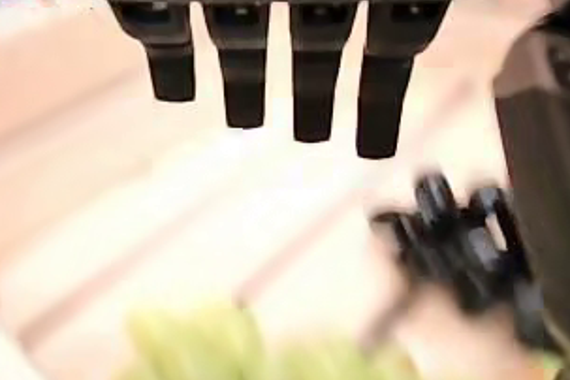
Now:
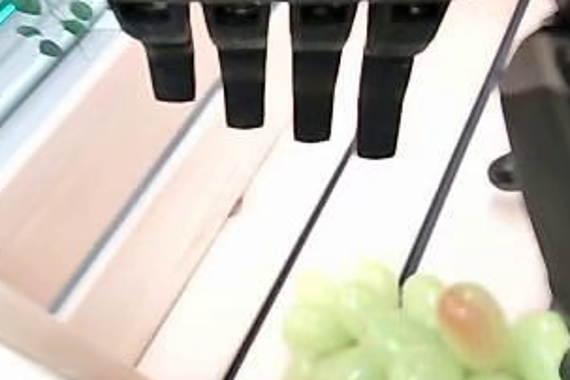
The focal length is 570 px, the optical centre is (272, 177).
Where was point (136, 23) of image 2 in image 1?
on the gripper
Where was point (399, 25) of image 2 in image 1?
on the gripper
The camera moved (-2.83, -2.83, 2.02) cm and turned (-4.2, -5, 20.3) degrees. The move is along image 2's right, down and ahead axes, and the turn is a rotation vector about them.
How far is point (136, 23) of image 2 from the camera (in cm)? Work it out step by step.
Same point in image 1: it moves with the camera, so can't triangulate
Depth ≈ 11.0 cm
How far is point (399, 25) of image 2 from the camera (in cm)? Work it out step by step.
Same point in image 1: it moves with the camera, so can't triangulate
Depth ≈ 10.2 cm
